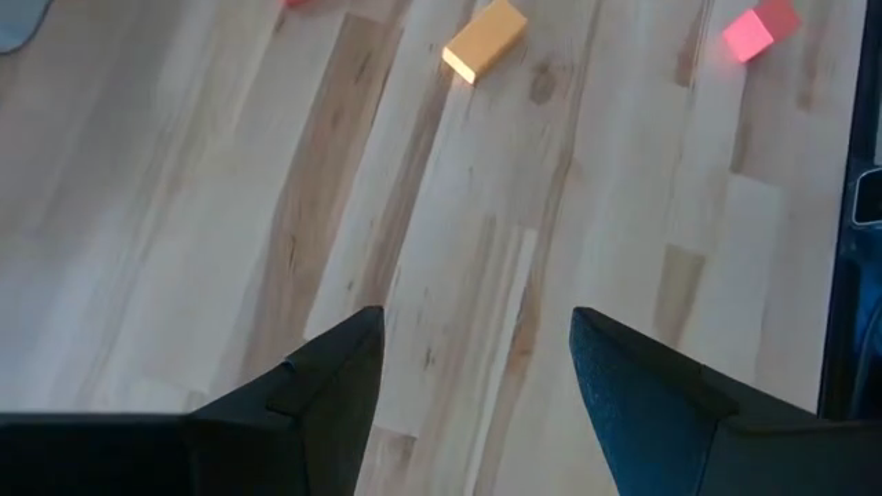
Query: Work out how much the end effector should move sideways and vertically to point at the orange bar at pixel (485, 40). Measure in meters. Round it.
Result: Move 0.02 m right and 0.09 m up.
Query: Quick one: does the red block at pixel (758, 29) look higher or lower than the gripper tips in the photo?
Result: In the photo, the red block at pixel (758, 29) appears higher than the gripper tips.
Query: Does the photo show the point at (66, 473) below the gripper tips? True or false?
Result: True.
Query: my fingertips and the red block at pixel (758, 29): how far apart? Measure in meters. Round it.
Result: I estimate 0.36 m.
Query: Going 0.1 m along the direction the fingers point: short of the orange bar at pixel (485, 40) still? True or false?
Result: True
